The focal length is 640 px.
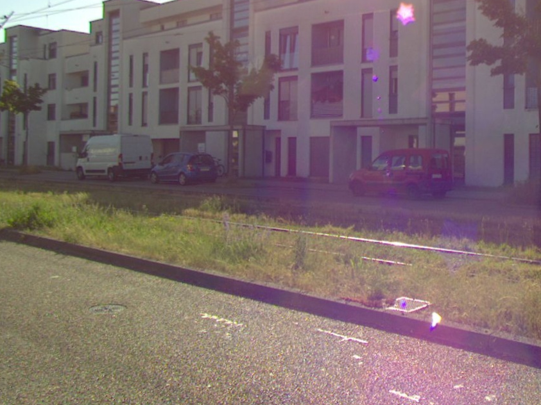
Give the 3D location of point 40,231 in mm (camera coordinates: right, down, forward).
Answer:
(-3601, 417, 11103)

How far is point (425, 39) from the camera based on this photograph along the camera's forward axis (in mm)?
29337

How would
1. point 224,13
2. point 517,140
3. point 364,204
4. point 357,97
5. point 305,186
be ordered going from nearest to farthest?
point 364,204 → point 517,140 → point 305,186 → point 357,97 → point 224,13

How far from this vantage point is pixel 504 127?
26.4 m

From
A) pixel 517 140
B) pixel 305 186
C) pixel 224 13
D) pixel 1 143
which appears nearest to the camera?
pixel 517 140

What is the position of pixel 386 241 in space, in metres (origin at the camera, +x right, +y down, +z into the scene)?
(2.03, 0.67, 11.15)

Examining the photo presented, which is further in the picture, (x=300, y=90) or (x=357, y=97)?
(x=300, y=90)

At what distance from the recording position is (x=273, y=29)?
3765 centimetres

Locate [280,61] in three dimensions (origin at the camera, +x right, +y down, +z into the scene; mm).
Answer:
(629, -8017, 37466)

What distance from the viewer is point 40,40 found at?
6494cm

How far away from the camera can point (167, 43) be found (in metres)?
46.1

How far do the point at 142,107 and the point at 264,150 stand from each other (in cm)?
1620

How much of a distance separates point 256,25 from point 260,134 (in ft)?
24.1

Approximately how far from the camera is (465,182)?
2798cm

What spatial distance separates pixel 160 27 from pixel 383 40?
82.2 feet

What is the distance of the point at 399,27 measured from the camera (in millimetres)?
30563

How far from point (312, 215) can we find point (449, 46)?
1667cm

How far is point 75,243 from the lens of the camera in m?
9.60

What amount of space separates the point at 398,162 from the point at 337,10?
14.5 m

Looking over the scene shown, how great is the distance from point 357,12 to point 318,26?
2939mm

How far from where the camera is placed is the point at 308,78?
35597 millimetres

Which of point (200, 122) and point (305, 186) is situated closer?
point (305, 186)

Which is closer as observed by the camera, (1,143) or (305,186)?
(305,186)
